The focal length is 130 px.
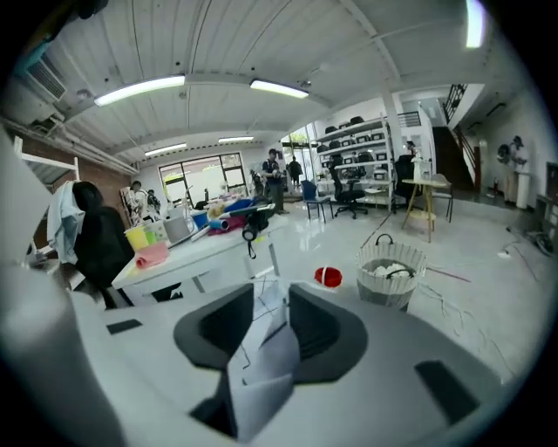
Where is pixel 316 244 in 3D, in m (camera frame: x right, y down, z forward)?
(0.648, 0.278, 1.740)

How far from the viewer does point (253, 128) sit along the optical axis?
12.506 feet

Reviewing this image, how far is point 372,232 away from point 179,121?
4.666 m

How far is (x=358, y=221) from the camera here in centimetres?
211.7

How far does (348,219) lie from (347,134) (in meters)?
2.333

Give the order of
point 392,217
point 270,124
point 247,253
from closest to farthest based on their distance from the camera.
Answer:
point 247,253, point 392,217, point 270,124

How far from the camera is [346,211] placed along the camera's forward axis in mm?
2738

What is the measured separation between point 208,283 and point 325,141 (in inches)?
173.45

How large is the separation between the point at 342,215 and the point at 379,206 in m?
1.083

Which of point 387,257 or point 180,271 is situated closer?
point 180,271

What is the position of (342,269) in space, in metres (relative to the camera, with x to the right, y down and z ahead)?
(0.724, 0.445, 1.183)

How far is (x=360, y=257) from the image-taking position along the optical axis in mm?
754

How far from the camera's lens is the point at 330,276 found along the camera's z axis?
924 mm

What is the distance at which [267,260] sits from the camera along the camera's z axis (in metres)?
1.640

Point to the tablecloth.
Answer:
(261, 367)

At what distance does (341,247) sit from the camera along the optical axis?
1533 millimetres

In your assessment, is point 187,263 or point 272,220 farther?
point 272,220

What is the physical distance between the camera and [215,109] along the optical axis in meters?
2.437
